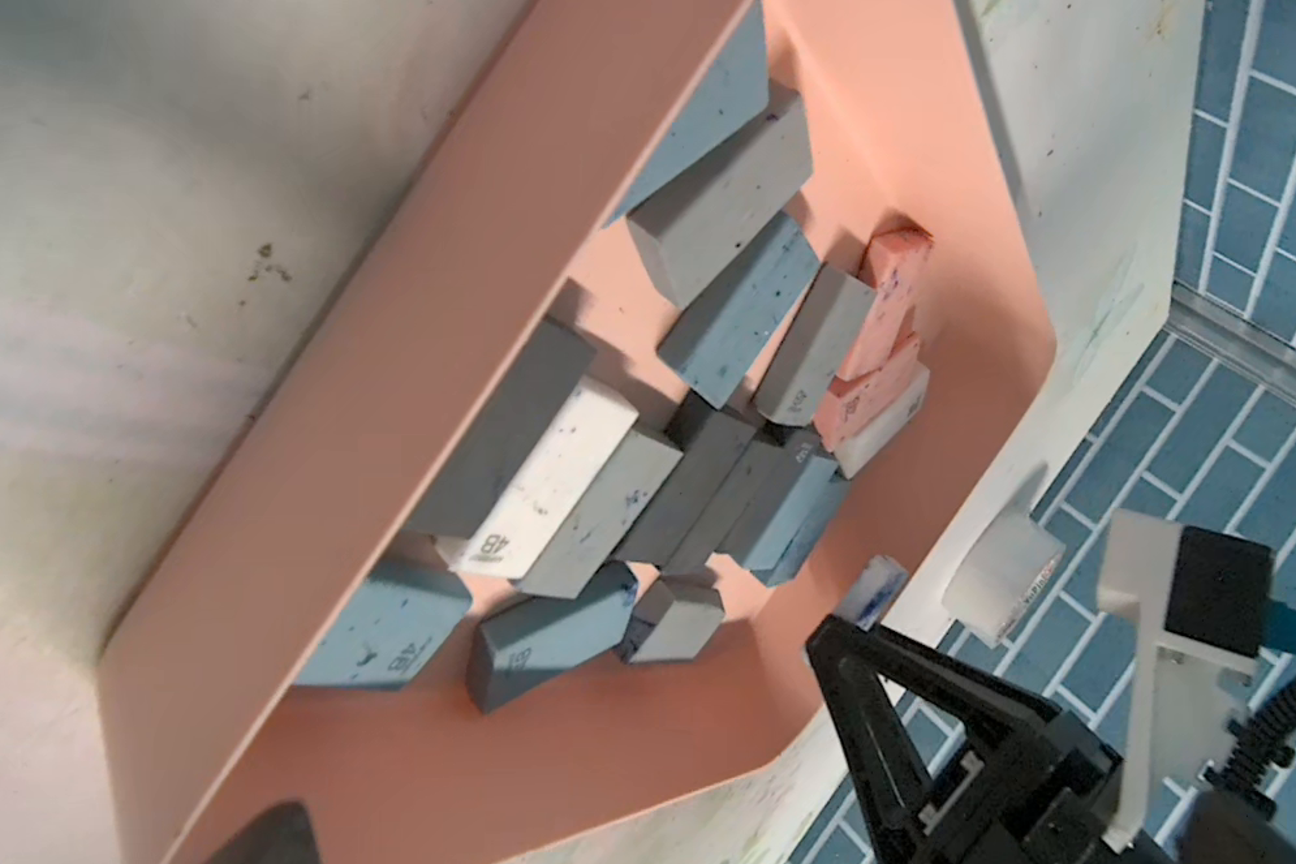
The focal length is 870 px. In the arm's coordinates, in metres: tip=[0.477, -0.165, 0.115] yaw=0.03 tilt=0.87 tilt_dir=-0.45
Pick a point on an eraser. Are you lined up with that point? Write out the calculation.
Eraser: at (879, 588)
Spot straight below the gripper: (360, 381)
Offset right in the picture ≈ 0.124 m
Offset up in the picture ≈ -0.203 m
Picture right, in the arm's axes = (cos(yaw), sin(yaw)) = (cos(0.03), sin(0.03)) = (1.000, 0.030)
Picture up, in the arm's axes = (-sin(yaw), cos(yaw)) = (-0.030, 1.000)
Move = offset right · picture right + offset up · picture up = 0.124 · (1.000, 0.030) + (-0.203) · (-0.030, 1.000) = (0.130, -0.199) m
Target = tip + move = (0.477, -0.165) + (0.130, -0.199) = (0.607, -0.364) m
Length of the move = √(0.130² + (-0.199)²) = 0.238 m
Lined up (within 0.02 m)? 0.238 ≥ 0.02, so no
